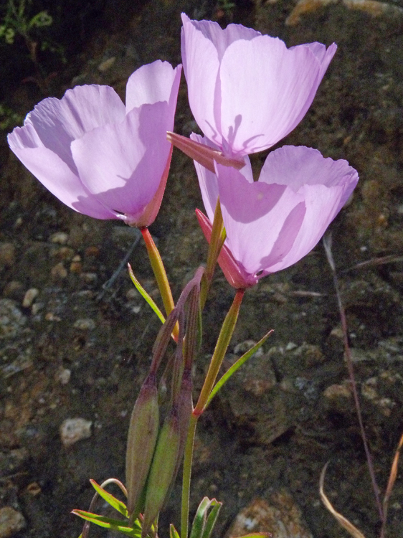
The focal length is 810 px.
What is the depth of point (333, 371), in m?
0.27
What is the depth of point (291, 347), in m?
0.28
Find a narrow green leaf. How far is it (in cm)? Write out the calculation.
Position in the image: (236, 366)
Edge pixels: (204, 408), (272, 328)
Apparent span = √((272 − 204)² + (408 − 328)²) = 105 px
Real span ≈ 2.5 cm
Depth = focal length × real span / apparent span = 810 × 2.5 / 105 = 19.3 cm
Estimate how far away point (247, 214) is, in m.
0.16
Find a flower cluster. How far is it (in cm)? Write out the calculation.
Position in the image: (232, 129)
Edge pixels: (14, 129), (356, 172)
Apparent span = √((356 − 14)² + (172 − 129)²) = 345 px
Real span ≈ 7.2 cm
Depth = focal length × real span / apparent span = 810 × 7.2 / 345 = 16.9 cm
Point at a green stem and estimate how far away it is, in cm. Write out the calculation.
Position in the image: (219, 352)
Edge pixels: (197, 415), (242, 289)
Apparent span = √((242 − 197)² + (415 − 289)²) = 134 px
Real span ≈ 3.1 cm
Depth = focal length × real span / apparent span = 810 × 3.1 / 134 = 18.7 cm
